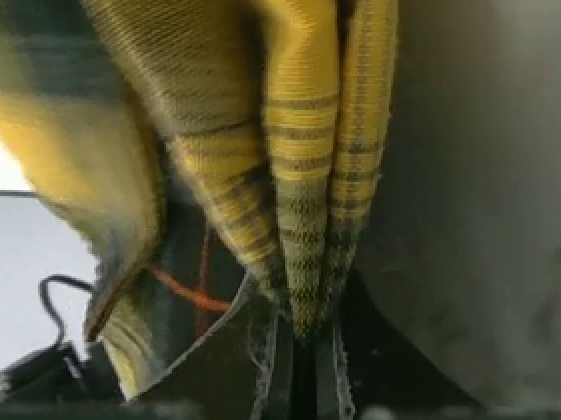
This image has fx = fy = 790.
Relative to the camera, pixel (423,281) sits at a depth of 16.2 centimetres.
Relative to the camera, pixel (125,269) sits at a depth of 17.6 centimetres.
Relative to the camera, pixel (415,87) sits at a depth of 12.8 centimetres.
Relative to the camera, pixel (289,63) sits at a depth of 9.9 centimetres.
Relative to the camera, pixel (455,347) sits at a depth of 16.4 centimetres.
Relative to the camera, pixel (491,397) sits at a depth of 16.0 centimetres.
